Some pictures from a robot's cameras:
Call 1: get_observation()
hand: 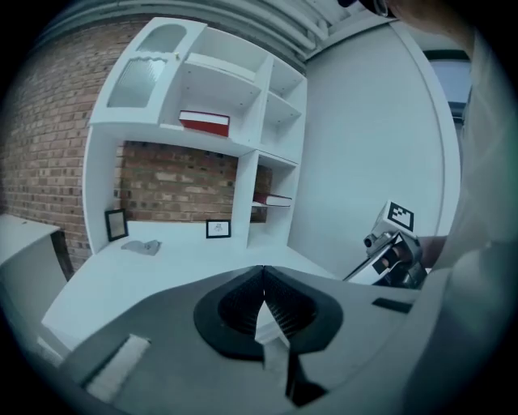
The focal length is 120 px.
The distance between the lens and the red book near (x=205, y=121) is 33.1 cm.
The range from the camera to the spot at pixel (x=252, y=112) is 55.0 cm.
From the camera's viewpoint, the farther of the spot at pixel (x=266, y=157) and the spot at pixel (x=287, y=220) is the spot at pixel (x=287, y=220).
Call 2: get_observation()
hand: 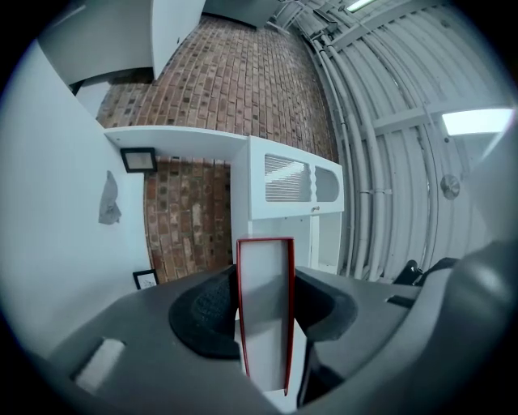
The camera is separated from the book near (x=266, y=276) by 7.7 cm.
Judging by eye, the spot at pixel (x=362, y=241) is 102.7 cm from the camera.
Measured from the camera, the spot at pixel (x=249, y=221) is 40.2 cm away.
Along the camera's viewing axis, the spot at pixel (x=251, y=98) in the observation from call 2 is 73.2 cm out.
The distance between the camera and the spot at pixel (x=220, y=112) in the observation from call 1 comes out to 60.6 cm.
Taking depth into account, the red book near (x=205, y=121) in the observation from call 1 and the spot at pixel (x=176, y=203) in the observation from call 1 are 51.7 cm apart.
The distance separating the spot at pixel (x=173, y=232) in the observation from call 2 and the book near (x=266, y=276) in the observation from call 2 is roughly 63.9 cm.
